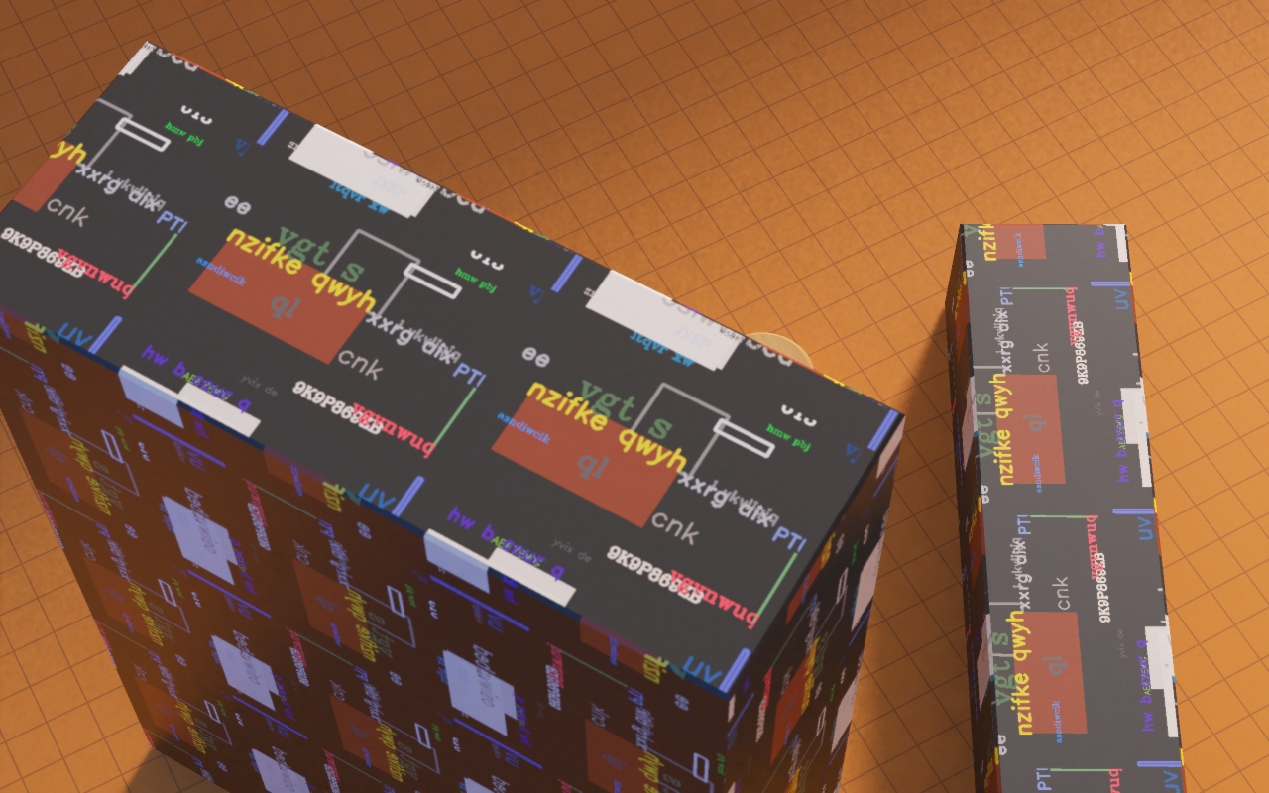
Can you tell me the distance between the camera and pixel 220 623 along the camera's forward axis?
50.0 cm

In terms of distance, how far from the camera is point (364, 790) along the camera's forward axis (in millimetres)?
540

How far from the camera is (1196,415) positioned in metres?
0.655

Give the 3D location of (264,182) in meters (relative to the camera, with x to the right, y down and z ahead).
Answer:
(-0.064, -0.037, 0.438)

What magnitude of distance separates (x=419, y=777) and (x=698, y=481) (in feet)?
0.429

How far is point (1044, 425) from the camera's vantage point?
0.609 meters

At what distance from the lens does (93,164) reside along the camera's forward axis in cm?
44.0

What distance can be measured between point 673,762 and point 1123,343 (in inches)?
9.34

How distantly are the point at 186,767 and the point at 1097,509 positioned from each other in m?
0.225

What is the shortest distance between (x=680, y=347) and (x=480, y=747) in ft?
0.321

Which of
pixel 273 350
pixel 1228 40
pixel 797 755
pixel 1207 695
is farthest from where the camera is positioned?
pixel 1228 40

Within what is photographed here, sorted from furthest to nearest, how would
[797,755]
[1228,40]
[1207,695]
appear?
[1228,40] > [1207,695] > [797,755]

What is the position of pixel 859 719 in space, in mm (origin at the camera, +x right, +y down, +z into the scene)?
(54, 78, 613)

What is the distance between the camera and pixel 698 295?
2.210 ft

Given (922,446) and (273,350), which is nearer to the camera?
(273,350)

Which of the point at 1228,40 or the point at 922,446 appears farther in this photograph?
the point at 1228,40

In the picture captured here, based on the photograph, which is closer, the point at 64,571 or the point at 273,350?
the point at 273,350

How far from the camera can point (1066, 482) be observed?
23.66 inches

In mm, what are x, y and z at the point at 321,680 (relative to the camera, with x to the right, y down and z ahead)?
(-61, 55, 494)

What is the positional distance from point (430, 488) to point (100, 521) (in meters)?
0.108

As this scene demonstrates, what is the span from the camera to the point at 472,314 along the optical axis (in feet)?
1.394

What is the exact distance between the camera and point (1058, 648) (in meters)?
0.580

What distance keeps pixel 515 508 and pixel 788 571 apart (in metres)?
0.045
